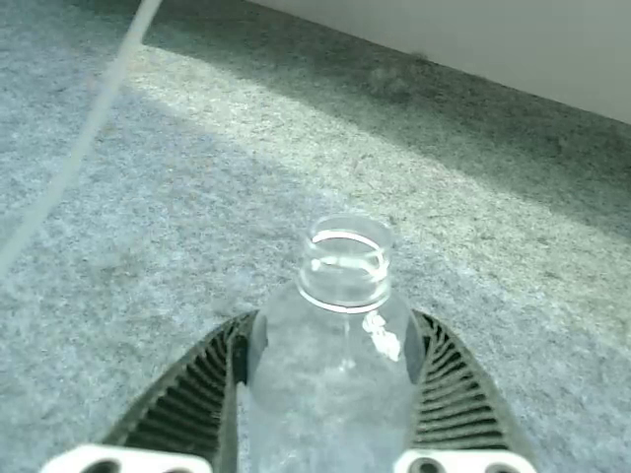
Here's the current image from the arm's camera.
[request] Find the pale wall and give the pixel. Answer "can't see it" if you can't see it.
[reply] (493, 38)
